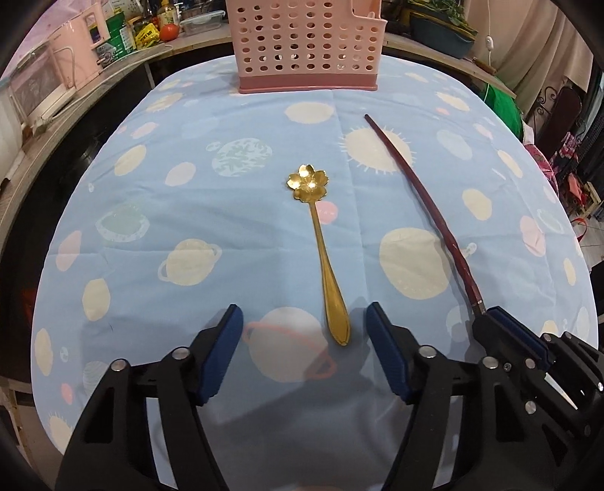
lens-to-point (134, 238) distance: 14.6 cm
distance from camera to the tablecloth near (188, 211): 15.7 cm
more distant: point (351, 148) or point (260, 199): Point (351, 148)
point (239, 183) depth from viewpoint: 16.8 cm
point (457, 246) range from camera: 13.9 cm
